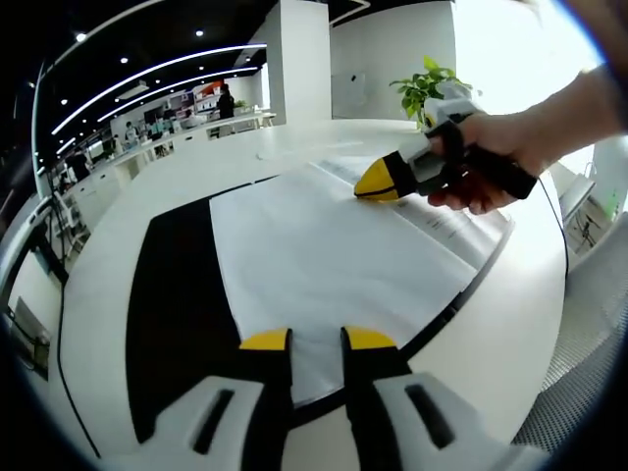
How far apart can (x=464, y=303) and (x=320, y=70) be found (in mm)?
3157

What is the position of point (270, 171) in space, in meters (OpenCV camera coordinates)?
(-0.086, -0.118, 0.363)

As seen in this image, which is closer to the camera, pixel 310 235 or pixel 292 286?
pixel 292 286

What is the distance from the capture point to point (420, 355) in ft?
0.335

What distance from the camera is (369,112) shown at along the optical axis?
8.842ft

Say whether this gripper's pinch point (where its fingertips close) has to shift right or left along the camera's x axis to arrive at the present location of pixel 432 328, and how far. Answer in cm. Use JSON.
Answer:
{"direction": "right", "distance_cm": 7.6}

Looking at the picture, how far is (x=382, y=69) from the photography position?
2.140 metres

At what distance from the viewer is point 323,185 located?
10.74 inches

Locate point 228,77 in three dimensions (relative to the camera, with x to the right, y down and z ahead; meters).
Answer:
(-2.657, -4.750, 4.422)

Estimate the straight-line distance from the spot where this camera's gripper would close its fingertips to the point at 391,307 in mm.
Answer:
50

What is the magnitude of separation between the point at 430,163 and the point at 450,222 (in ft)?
0.245

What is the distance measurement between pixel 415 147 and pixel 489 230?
0.135 m

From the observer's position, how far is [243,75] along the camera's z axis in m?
4.593

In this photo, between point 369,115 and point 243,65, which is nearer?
point 369,115

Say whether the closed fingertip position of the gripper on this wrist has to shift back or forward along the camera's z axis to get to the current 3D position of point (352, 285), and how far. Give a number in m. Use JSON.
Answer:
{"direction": "forward", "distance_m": 0.031}

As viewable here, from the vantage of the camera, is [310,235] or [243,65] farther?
[243,65]

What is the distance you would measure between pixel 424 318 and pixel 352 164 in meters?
0.272

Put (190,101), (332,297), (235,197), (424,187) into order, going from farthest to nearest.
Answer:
(190,101), (235,197), (424,187), (332,297)

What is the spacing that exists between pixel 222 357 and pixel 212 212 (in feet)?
0.653

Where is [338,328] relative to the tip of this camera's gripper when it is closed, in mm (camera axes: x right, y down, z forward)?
(10, 1, 6)

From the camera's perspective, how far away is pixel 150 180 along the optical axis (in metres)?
0.449

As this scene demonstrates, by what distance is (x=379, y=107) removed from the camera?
2.519m

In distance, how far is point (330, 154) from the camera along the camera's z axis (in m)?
0.433

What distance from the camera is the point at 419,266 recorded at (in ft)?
0.500

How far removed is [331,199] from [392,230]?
8.6cm

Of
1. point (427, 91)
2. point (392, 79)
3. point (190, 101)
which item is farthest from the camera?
point (190, 101)

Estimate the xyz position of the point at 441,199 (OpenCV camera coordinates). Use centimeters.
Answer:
(13.4, -3.8, 19.1)
